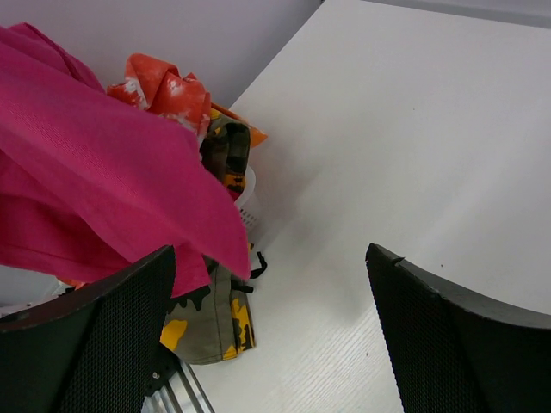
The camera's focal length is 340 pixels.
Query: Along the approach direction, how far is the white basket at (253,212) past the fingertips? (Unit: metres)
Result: 0.272 metres
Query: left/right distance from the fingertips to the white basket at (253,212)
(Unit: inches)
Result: 1.2 inches to the left
